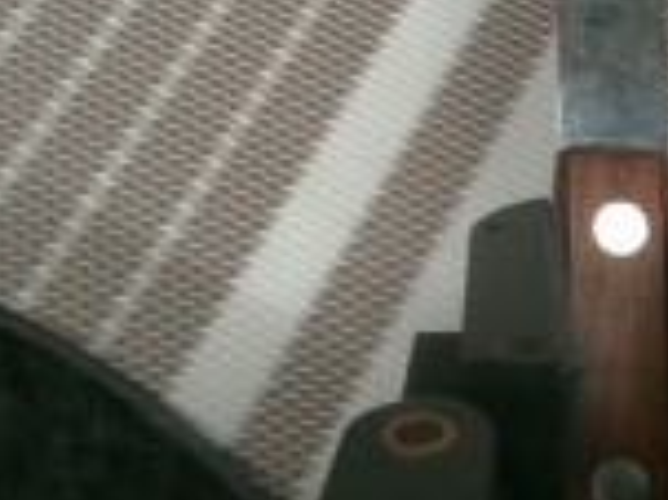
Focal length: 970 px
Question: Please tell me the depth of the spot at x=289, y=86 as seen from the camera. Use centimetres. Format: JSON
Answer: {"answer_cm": 14.7}

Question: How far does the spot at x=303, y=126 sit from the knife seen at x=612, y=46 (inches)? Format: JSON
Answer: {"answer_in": 2.4}

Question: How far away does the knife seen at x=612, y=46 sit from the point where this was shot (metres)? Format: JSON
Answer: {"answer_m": 0.094}

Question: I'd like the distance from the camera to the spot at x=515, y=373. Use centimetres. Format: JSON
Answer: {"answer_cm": 7.4}

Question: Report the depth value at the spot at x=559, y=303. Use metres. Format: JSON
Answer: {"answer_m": 0.080}

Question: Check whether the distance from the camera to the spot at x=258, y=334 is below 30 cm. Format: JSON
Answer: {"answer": true}

